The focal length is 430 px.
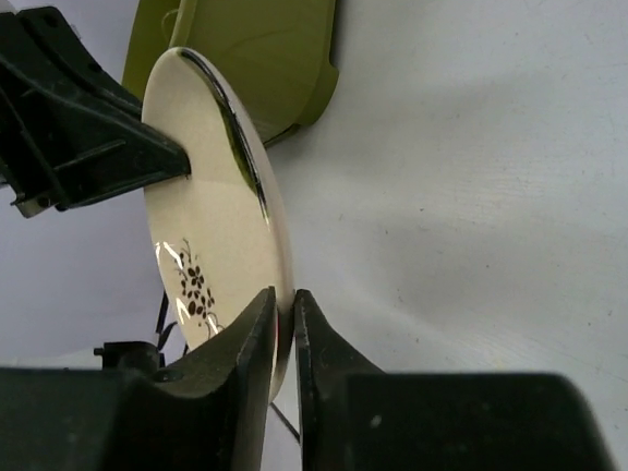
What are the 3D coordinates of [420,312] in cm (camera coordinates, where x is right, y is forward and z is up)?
(7.4, 29.7, -5.4)

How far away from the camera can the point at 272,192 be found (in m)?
0.137

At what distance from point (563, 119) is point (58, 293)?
0.780 meters

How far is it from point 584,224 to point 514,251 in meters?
0.039

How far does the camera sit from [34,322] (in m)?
0.716

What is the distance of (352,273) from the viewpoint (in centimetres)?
36.9

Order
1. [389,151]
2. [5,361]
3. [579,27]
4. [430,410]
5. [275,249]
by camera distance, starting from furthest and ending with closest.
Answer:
1. [5,361]
2. [389,151]
3. [579,27]
4. [275,249]
5. [430,410]

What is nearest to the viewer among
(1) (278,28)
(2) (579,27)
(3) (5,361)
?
(2) (579,27)

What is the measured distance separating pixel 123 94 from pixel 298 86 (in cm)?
23.6

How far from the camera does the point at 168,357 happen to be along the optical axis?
78.1cm

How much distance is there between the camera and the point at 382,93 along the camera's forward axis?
382 mm

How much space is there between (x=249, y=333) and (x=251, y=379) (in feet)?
0.092

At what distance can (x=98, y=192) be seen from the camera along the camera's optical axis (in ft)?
0.780

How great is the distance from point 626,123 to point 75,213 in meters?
0.757

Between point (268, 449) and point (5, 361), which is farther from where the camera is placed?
point (5, 361)

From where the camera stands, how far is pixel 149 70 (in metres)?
0.682

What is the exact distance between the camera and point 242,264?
7.17 inches

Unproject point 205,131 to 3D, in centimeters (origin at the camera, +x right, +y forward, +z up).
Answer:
(-4.8, 18.8, 4.6)

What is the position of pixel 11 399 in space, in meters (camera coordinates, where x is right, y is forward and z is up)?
(-0.024, 0.032, -0.013)

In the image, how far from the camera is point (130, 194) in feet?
2.486

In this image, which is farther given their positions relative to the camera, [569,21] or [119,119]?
[569,21]

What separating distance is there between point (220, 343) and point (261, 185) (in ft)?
0.180

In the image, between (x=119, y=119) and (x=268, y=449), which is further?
(x=268, y=449)
